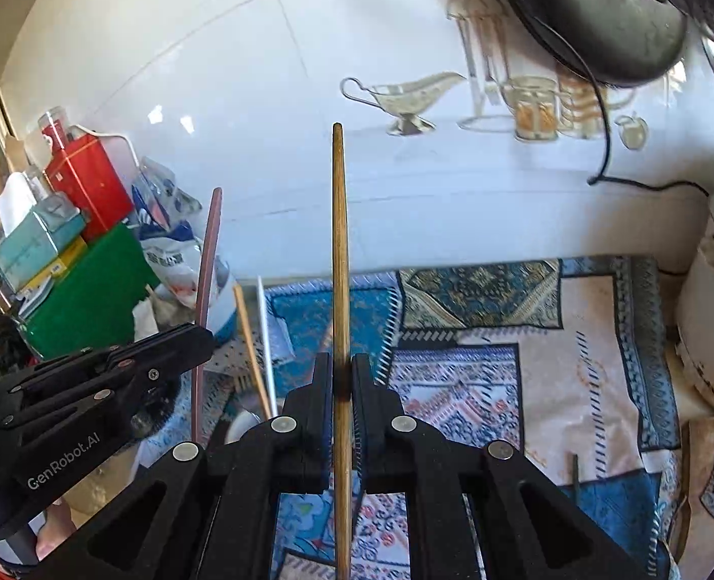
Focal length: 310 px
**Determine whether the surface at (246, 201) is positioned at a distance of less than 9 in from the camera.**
No.

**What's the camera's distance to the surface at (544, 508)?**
49 mm.

